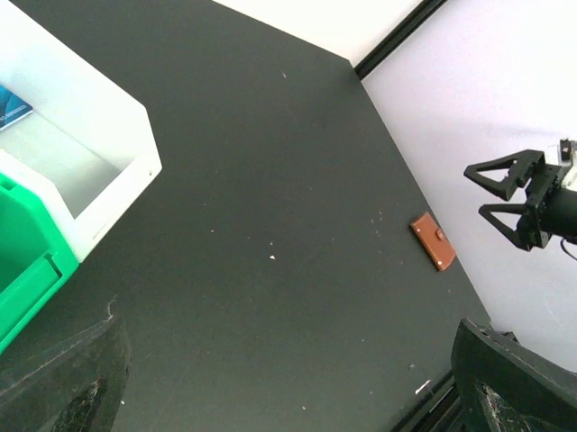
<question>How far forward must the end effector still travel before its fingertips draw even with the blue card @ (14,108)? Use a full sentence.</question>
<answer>Only counting the approach direction, the blue card @ (14,108) is forward of the fingertip plane by 23.5 cm.</answer>
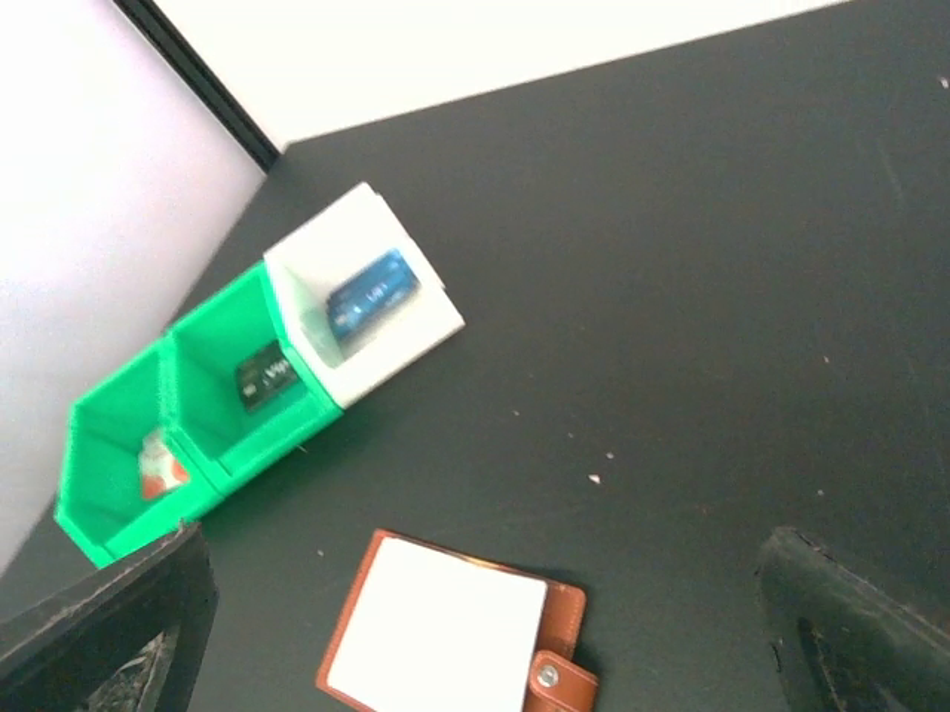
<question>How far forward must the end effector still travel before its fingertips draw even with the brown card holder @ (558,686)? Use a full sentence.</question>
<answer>Only counting the approach direction, the brown card holder @ (558,686) is forward of the fingertip plane by 11.7 cm.</answer>
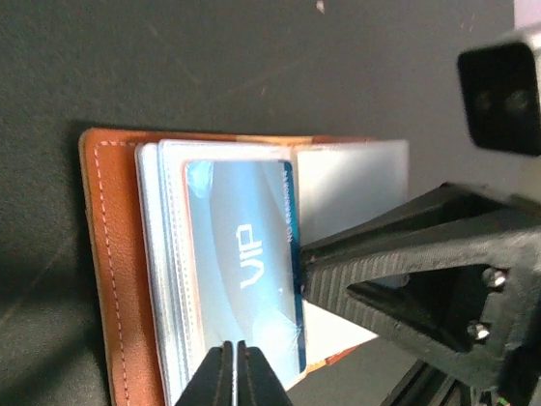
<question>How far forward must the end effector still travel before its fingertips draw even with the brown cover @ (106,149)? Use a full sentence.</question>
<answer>Only counting the approach direction, the brown cover @ (106,149) is forward of the fingertip plane by 2.9 cm.</answer>
